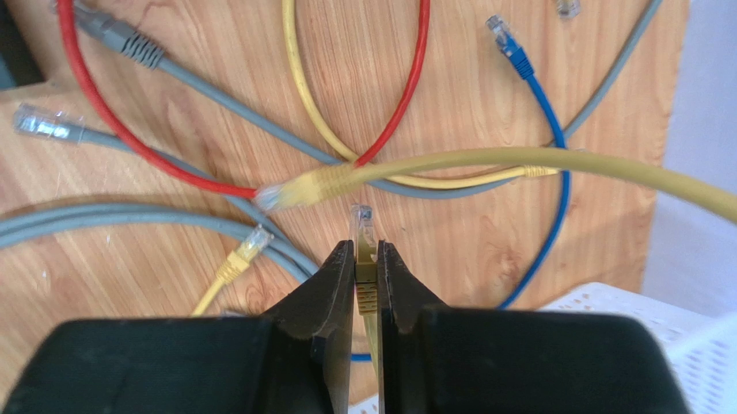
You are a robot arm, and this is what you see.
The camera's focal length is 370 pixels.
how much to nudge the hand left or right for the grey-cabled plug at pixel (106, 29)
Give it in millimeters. Left 115 millimeters.
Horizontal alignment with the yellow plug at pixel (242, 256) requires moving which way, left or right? Left.
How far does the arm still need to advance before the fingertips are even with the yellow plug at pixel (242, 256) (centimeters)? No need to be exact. 4 centimeters.
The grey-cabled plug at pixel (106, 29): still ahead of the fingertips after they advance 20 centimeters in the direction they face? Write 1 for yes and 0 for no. 0
